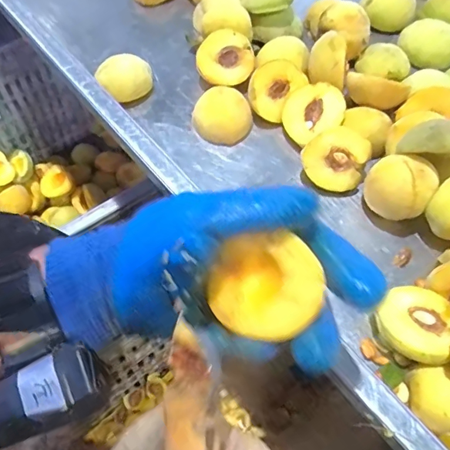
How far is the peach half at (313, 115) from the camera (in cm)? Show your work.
Edge pixels: (283, 128), (341, 92)
Actual size ≈ 6.8 cm
Size in the image = √((341 - 283)² + (128 - 92)²) = 68 px
Focal length ≈ 460 px
Distance = focal length × actual size / size in the image = 460 × 6.8 / 68 = 46.0 cm
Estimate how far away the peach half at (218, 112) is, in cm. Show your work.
Edge pixels: (191, 116), (252, 116)
Actual size ≈ 6.1 cm
Size in the image = 252 - 191 = 61 px
Distance = focal length × actual size / size in the image = 460 × 6.1 / 61 = 46.0 cm
